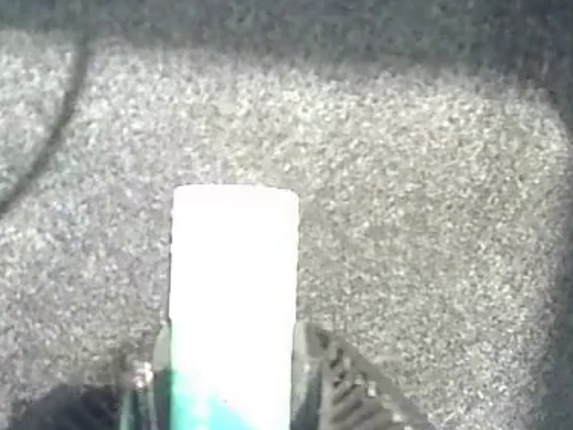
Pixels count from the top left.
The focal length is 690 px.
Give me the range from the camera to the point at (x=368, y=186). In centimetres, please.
12.9 cm.
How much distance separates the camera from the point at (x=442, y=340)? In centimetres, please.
13.1 cm.
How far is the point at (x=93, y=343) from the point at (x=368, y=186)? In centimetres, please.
5.8 cm.
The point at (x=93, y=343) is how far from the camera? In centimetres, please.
12.3 cm.
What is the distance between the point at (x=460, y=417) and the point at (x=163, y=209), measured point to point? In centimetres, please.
6.7 cm.
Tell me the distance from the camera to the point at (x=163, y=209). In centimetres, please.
12.5 cm.
